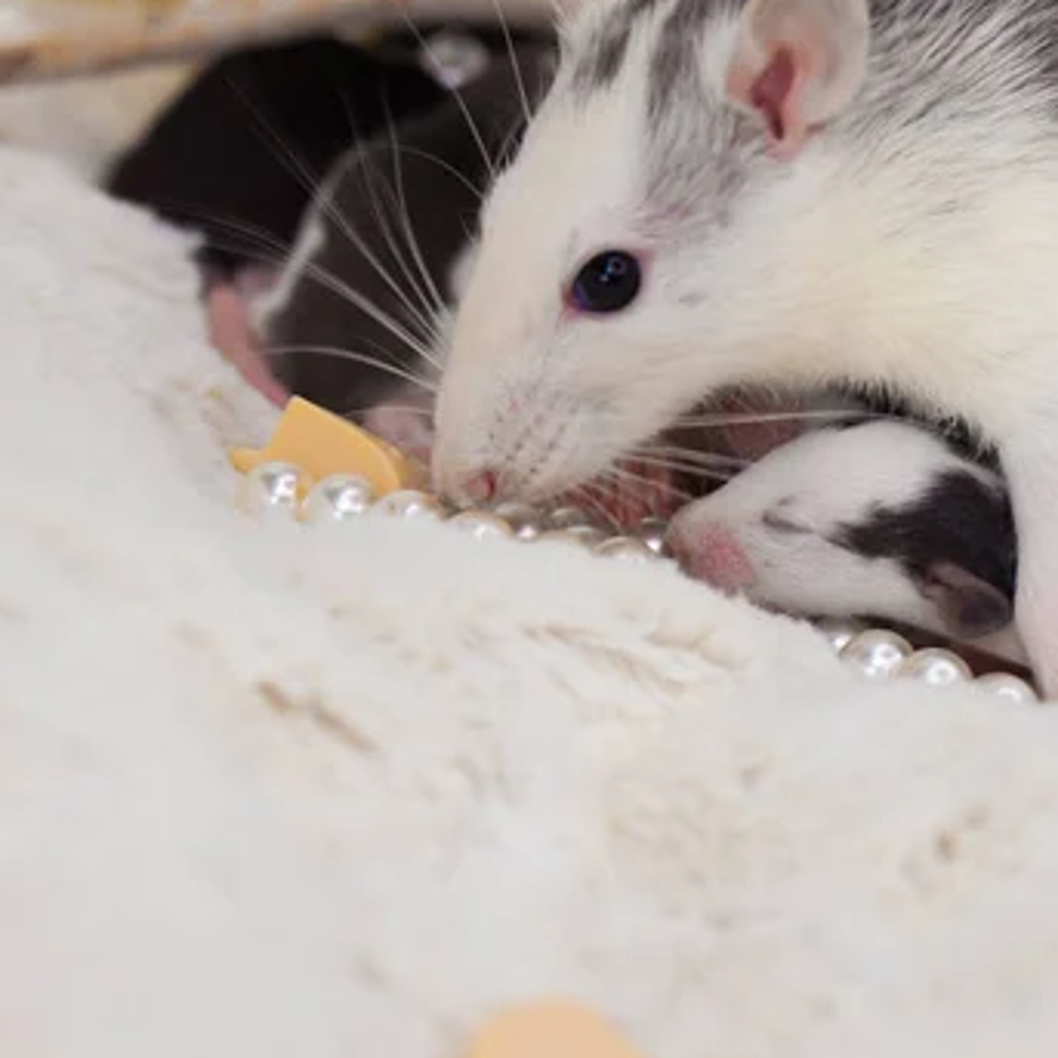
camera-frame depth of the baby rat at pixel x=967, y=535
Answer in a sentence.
Measured from the camera, the baby rat at pixel x=967, y=535 is 273 millimetres away.

